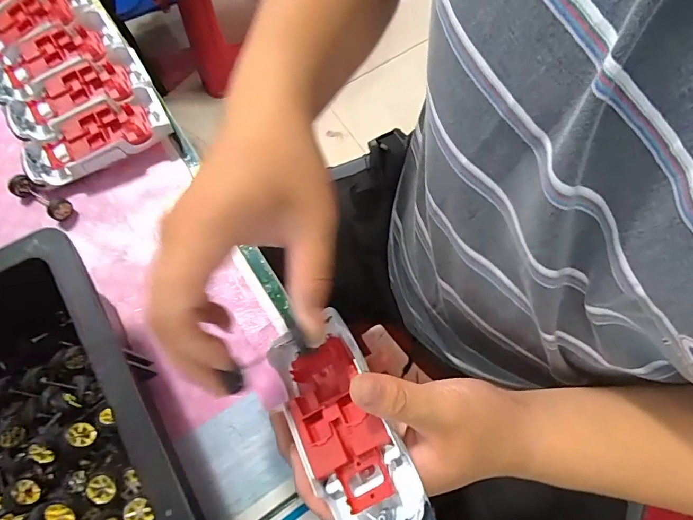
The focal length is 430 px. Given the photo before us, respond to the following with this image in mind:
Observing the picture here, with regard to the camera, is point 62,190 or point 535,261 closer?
point 535,261

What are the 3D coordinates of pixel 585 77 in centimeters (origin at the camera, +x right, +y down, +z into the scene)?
(10.0, -7.7, 17.9)

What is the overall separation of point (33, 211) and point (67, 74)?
131 mm

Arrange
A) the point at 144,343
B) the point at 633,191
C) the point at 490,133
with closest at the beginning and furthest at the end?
the point at 633,191
the point at 490,133
the point at 144,343

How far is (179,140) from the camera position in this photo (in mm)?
414

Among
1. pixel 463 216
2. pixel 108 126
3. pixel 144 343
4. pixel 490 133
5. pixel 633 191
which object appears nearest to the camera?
pixel 633 191

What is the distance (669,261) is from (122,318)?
0.371 meters

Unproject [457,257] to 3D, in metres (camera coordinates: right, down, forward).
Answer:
(0.081, -0.002, 0.311)

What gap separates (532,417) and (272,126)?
231 mm

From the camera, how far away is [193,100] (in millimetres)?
1248

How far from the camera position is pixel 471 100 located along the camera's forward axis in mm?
231

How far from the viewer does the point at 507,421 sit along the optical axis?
0.822ft

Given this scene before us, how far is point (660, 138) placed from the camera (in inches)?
6.83

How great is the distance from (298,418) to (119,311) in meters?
0.199

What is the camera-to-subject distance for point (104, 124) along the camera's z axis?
0.386m

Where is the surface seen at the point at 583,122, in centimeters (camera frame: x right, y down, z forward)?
(10.0, -5.8, 18.0)

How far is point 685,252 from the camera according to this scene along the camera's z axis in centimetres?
18.3

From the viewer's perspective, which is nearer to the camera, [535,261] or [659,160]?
[659,160]

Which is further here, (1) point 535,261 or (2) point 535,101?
(1) point 535,261

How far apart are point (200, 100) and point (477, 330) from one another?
1191 millimetres

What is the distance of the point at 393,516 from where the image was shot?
22.9 centimetres

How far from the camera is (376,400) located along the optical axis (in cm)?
21.9

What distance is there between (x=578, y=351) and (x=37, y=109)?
1.656ft
